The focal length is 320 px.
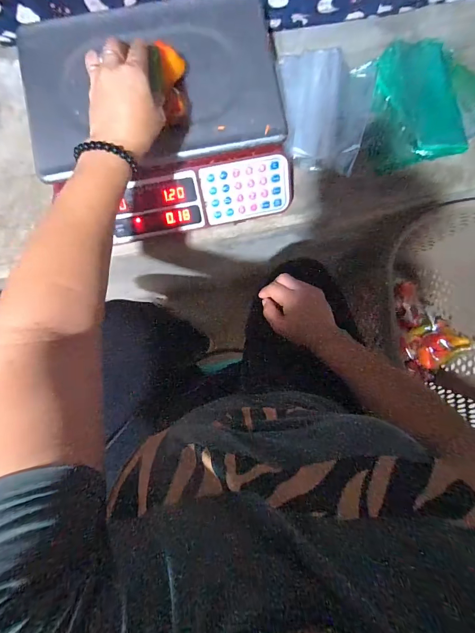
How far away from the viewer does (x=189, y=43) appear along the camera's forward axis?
18.34 inches

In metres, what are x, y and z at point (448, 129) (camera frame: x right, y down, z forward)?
(0.343, -0.305, 0.519)

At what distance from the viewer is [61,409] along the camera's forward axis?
0.21 m

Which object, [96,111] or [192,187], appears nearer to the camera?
[96,111]

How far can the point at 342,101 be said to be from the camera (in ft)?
1.80

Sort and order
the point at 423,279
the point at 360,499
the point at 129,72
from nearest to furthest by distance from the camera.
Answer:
the point at 360,499, the point at 129,72, the point at 423,279

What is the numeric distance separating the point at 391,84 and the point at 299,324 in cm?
44.5

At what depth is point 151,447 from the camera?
0.24 metres

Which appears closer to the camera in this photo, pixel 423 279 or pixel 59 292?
pixel 59 292

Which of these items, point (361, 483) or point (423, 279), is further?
point (423, 279)

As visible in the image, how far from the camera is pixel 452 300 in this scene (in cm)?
83.9

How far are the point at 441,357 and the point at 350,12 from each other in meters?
0.76

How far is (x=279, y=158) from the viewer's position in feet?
1.52

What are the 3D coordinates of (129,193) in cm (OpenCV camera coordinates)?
(-15.8, -17.9, 46.8)

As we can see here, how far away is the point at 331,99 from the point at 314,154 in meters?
0.10

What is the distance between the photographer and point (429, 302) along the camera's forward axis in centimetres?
91.3

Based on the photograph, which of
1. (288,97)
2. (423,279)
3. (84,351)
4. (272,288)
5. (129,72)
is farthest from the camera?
(423,279)

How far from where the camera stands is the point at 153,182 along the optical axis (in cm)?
46.8

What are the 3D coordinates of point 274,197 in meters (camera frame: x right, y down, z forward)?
(0.058, -0.184, 0.493)

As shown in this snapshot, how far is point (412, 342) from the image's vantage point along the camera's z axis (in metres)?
0.88

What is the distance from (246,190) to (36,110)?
1.012 ft

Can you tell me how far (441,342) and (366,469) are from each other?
2.396 ft

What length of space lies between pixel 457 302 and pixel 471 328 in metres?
0.07
